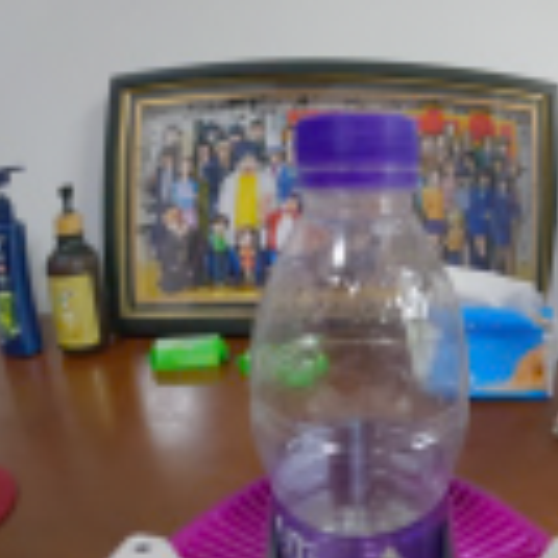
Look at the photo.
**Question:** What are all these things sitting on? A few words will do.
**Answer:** A brown wooden table

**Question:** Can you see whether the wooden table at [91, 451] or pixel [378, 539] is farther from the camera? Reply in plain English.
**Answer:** Farther: the wooden table at [91, 451]

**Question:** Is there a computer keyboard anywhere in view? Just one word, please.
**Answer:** No

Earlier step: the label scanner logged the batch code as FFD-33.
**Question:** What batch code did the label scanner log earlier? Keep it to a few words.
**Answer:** FFD-33

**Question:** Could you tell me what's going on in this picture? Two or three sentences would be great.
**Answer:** A clear plastic bottle with a purple cap stands in the foreground, in front of a bright magenta ribbed item on a brown tabletop. Behind it are a framed group photo, two green objects, a blue packet with white tissue sticking out, and a couple of pump bottles. The picture is blurry, and a pale wall fills the background.

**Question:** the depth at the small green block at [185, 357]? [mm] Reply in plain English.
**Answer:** About 491 millimetres from the camera.

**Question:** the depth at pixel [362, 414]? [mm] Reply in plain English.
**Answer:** It's about 88 millimetres away.

